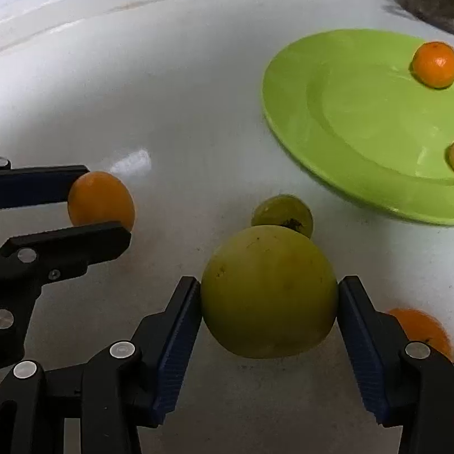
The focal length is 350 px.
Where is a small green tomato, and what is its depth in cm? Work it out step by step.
Pixel: (282, 213)
Endpoints: (256, 207), (312, 218)
Size in pixels = √((312 − 256)² + (218 − 207)²) = 57 px
True size ≈ 2.7 cm
Distance from the camera = focal length × true size / size in pixels = 350 × 2.7 / 57 = 16.6 cm
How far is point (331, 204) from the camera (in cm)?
19.2
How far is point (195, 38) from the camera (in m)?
0.323
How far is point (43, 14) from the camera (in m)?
0.357
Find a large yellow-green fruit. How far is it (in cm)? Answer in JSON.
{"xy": [268, 291], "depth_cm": 9.8}
